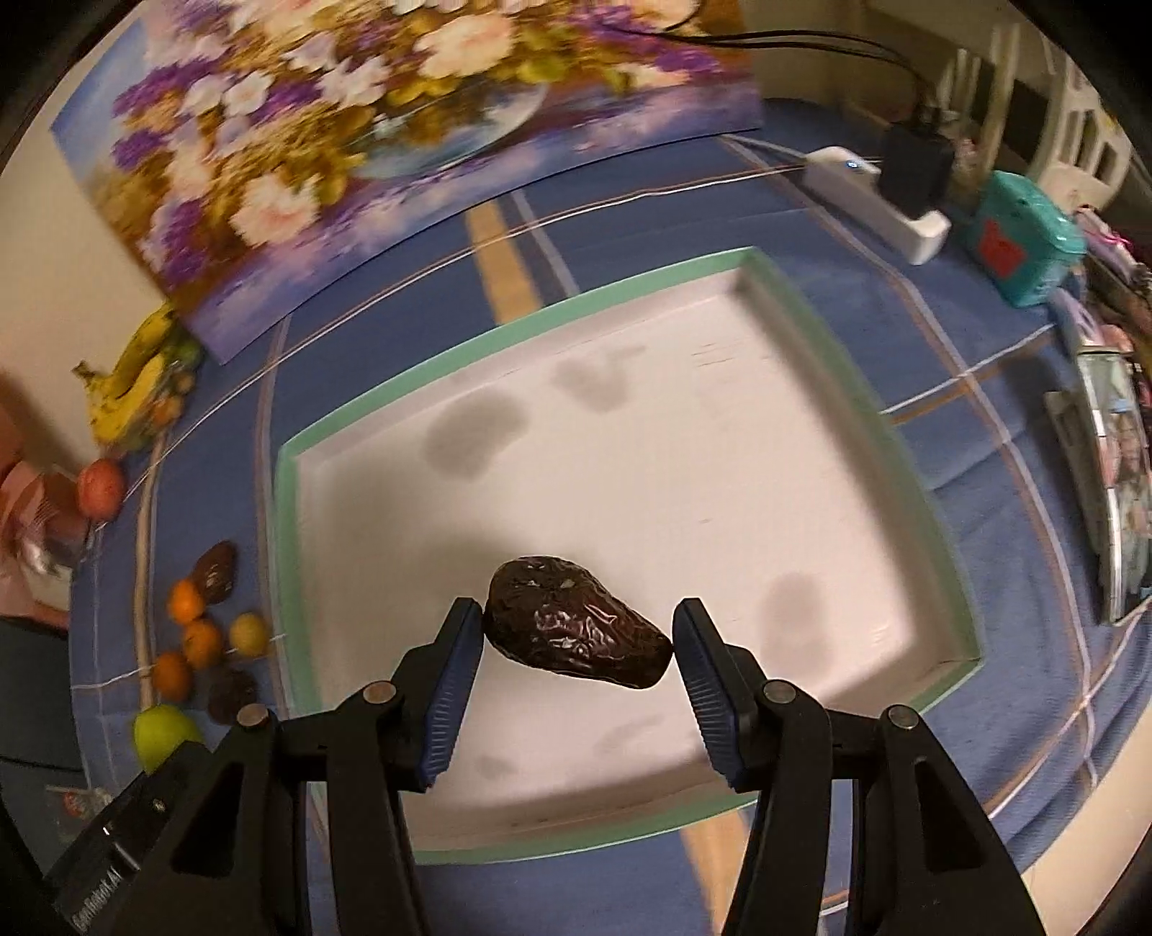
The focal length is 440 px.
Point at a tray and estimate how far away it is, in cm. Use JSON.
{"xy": [649, 469], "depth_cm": 20.0}
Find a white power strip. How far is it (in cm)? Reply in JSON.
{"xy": [872, 195], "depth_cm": 20.4}
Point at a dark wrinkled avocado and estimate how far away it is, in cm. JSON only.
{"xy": [569, 627], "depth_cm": 11.5}
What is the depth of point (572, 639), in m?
0.12
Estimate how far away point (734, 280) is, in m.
0.22
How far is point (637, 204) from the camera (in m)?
0.27
